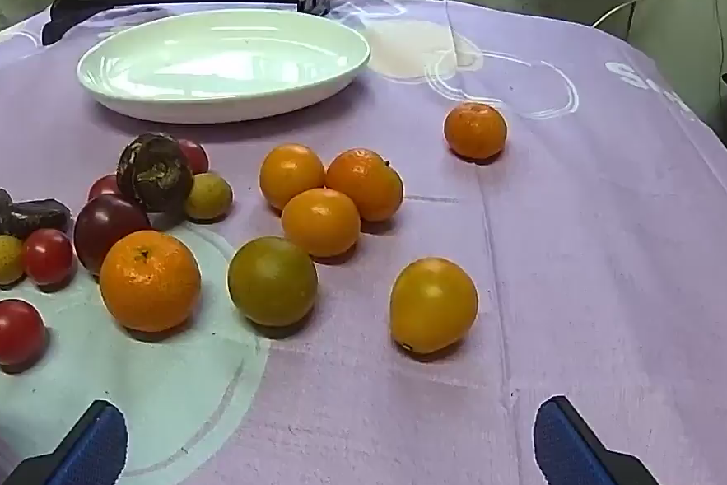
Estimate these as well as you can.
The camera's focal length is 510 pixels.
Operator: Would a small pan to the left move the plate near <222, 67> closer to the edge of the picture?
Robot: No.
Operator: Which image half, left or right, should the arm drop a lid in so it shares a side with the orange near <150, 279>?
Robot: Left.
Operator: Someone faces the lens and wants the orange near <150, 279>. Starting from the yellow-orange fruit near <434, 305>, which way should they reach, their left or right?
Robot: Right.
